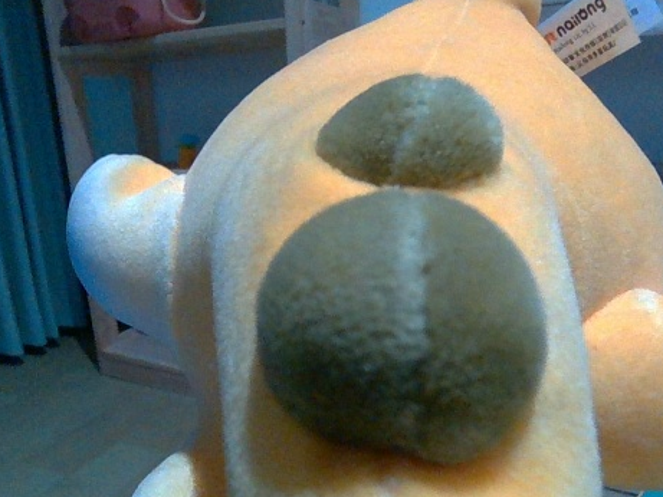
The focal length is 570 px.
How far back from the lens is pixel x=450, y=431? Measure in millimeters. About 72 millimeters.
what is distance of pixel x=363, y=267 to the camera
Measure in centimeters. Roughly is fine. I'd say 7 centimeters.
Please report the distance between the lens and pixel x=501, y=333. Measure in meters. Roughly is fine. Around 0.08 meters.
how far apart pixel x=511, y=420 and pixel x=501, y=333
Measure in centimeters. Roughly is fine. About 1 centimeter apart.
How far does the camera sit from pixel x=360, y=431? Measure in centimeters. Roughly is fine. About 7 centimeters from the camera.
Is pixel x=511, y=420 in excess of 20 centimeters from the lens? No.
